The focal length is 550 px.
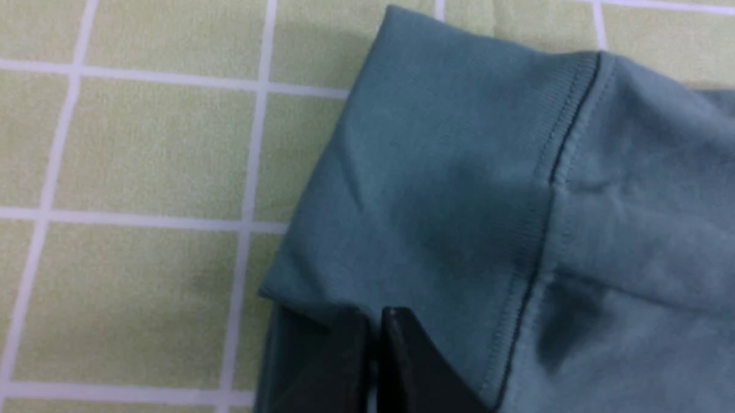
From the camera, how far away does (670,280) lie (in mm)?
138

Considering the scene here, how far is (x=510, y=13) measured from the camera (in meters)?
0.163

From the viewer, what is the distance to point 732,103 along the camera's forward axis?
6.29 inches

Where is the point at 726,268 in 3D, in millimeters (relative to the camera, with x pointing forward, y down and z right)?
(140, 16, 91)

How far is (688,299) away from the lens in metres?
0.139

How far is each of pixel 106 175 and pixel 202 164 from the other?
23 mm

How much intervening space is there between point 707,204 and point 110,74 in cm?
16.3

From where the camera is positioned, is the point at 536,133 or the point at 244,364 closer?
the point at 244,364

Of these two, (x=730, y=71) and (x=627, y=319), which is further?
(x=730, y=71)

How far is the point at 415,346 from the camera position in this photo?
0.315 ft

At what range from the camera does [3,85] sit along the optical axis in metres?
0.140

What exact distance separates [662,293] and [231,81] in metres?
0.123

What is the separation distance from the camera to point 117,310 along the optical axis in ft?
0.413

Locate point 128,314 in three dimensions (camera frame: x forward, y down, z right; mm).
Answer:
(126, 25, -55)

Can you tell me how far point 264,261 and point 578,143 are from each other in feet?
0.288

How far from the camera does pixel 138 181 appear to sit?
136 millimetres

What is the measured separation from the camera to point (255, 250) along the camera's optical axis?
13.3cm

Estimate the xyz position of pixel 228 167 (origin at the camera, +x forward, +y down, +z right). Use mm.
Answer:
(139, -10, -35)

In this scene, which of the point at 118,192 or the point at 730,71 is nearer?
the point at 118,192

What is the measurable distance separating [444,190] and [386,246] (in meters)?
0.022

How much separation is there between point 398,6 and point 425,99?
1.31 inches
